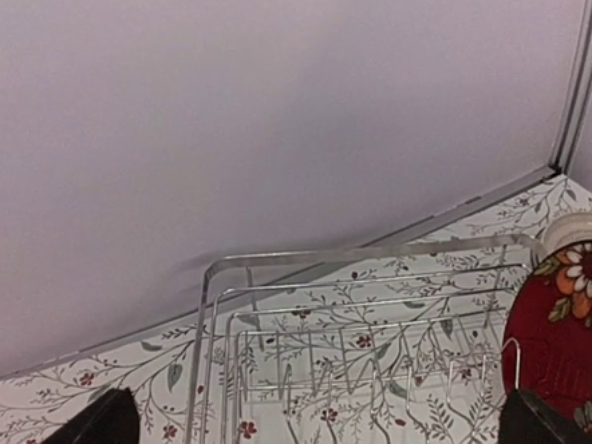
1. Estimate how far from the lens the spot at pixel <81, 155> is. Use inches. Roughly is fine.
14 inches
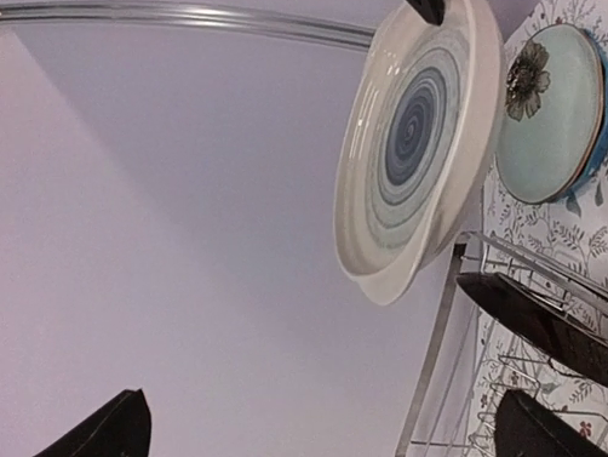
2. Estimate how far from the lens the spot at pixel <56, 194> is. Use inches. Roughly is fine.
21 inches
